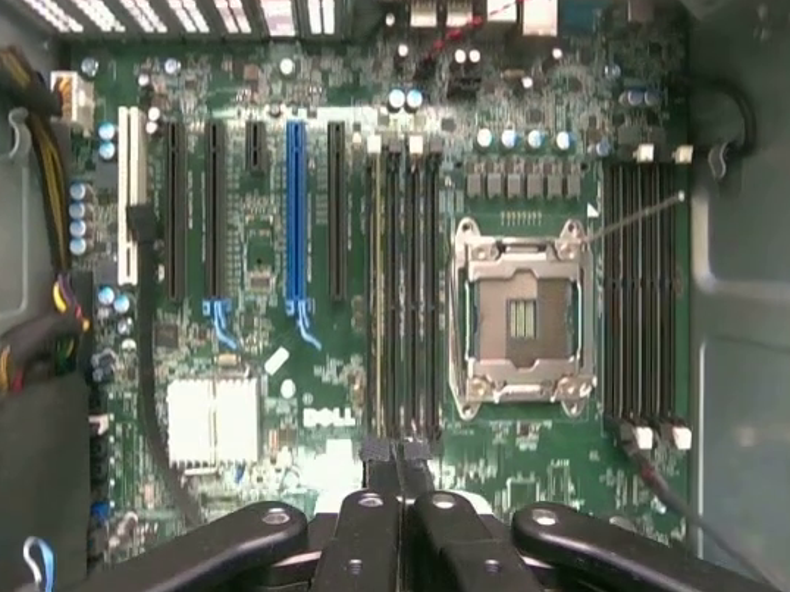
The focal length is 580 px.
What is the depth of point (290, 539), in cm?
9.5
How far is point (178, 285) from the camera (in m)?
0.29
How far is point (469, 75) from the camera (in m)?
0.29
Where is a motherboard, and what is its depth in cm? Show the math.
Position in the image: (423, 240)
Edges: (96, 288), (685, 268)
Size in pixels = sqrt((685 - 96)^2 + (288 - 268)^2) = 589 px
Actual size: about 30.6 cm
Depth = focal length * actual size / size in pixels = 580 * 30.6 / 589 = 30.1 cm
